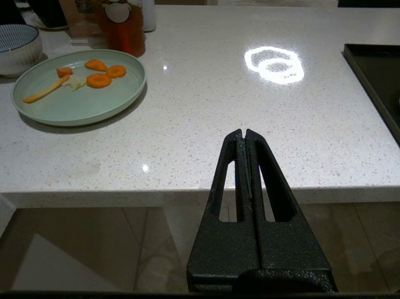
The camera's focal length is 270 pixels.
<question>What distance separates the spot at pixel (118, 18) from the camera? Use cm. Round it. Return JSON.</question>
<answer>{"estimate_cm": 48}</answer>
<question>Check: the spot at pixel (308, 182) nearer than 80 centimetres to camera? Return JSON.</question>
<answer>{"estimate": true}</answer>
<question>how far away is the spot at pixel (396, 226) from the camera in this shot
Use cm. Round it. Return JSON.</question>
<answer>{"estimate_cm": 121}</answer>
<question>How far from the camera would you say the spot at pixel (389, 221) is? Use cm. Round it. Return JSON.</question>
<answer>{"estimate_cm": 122}</answer>
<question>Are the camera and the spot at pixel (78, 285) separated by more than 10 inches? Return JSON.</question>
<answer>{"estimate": true}</answer>
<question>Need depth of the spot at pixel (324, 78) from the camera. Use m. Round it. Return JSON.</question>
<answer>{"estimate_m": 0.49}</answer>
